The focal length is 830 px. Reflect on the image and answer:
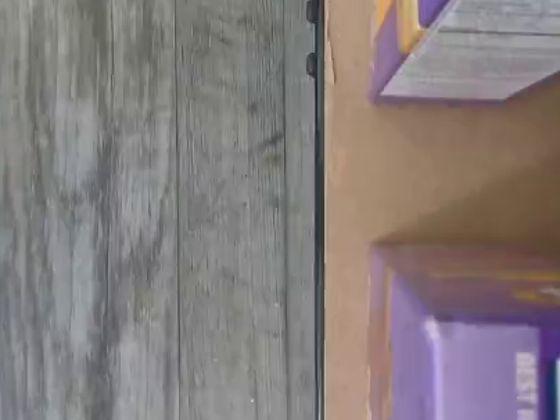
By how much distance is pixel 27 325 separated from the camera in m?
0.371

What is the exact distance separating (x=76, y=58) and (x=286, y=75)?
90mm

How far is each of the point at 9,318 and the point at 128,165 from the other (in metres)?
0.083

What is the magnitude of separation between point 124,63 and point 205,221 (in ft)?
0.252

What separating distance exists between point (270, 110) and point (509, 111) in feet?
0.368

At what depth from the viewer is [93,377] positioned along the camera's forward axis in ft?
1.216

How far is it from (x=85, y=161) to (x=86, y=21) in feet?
0.197

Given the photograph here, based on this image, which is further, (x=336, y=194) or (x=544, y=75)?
(x=336, y=194)

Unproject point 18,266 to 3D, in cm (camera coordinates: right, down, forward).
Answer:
(-11.2, 2.4, 37.1)

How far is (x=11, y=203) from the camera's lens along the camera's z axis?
370 mm

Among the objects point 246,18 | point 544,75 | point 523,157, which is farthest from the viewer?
point 246,18

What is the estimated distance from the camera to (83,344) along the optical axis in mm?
371

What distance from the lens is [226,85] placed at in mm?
369

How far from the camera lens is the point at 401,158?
0.983 ft

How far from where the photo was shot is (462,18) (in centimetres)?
15.8

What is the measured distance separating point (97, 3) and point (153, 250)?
0.109m

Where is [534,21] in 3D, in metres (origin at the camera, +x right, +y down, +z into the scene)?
(0.049, -0.036, 0.158)

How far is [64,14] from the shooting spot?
0.369 m

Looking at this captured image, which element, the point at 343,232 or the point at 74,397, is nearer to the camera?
the point at 343,232

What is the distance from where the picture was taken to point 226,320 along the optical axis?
14.56 inches

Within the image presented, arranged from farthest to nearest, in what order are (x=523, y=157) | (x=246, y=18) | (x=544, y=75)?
(x=246, y=18), (x=523, y=157), (x=544, y=75)

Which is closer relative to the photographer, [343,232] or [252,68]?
[343,232]

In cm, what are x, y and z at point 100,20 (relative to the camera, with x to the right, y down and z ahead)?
(-7.7, -8.2, 36.9)
